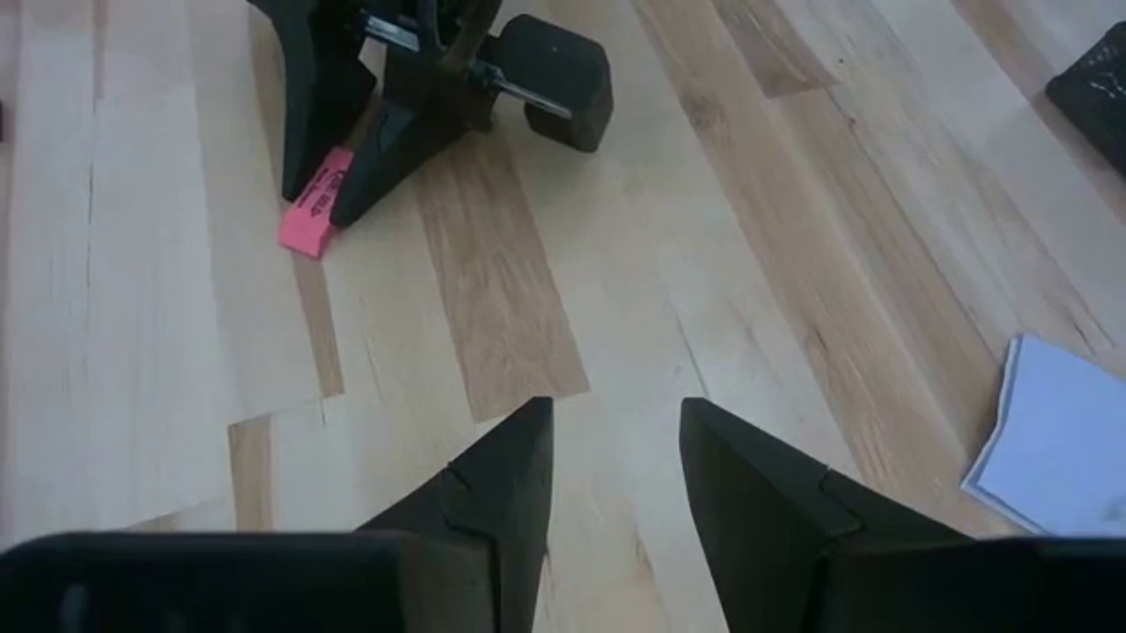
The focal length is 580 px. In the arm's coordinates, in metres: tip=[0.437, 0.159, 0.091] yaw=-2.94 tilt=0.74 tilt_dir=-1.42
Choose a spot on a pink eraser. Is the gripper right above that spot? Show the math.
Pink eraser: at (307, 231)
Spot straight below the gripper: (580, 479)
Gap right in the image ≈ -0.114 m
Gap up in the image ≈ 0.099 m
Image right, in the arm's axes = (cos(yaw), sin(yaw)) = (cos(-2.94), sin(-2.94)) = (-0.980, -0.200)
Image up, in the arm's axes = (-sin(yaw), cos(yaw)) = (0.200, -0.980)
Move = gap right × image right + gap up × image up = -0.114 × (-0.980, -0.200) + 0.099 × (0.200, -0.980) = (0.132, -0.074) m
Goal = tip + move = (0.437, 0.159) + (0.132, -0.074) = (0.569, 0.085) m
Distance to move = √(0.132² + (-0.074)²) = 0.151 m
Lined up (within 0.02 m)? 0.151 ≥ 0.02, so no
